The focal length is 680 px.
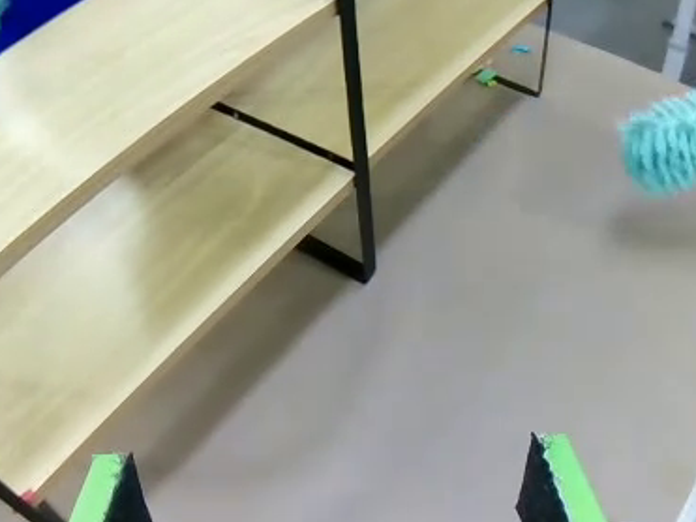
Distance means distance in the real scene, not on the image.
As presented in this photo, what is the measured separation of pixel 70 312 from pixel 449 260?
1.337 ft

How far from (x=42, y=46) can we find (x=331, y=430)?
0.424m

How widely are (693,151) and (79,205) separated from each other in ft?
1.856

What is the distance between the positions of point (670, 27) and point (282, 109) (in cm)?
251.9

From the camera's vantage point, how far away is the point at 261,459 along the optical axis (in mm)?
611

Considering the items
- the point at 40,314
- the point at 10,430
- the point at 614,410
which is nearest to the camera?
the point at 10,430

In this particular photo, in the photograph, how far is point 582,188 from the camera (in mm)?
810

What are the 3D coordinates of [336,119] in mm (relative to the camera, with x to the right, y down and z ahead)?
(-11, -141, 669)

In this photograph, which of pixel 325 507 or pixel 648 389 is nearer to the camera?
pixel 325 507

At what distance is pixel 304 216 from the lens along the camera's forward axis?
58.5cm

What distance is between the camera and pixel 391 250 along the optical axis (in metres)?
0.766

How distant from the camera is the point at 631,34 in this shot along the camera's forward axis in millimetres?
2527

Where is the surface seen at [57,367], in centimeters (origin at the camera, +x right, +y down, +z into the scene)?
(-23.0, 8.2, 50.1)

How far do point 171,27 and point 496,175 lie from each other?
48.5 cm

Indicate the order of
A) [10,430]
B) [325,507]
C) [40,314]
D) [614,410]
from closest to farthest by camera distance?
[10,430]
[40,314]
[325,507]
[614,410]

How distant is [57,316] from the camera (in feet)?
1.748

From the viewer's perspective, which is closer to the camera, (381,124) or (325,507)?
(325,507)

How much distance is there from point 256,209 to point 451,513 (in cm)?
31.9

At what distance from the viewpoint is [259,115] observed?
2.247 ft

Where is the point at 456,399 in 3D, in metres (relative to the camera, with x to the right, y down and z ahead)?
(0.105, 0.132, 0.641)

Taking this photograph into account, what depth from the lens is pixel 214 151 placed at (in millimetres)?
651

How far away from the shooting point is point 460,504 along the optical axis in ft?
1.877

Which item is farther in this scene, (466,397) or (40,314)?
(466,397)
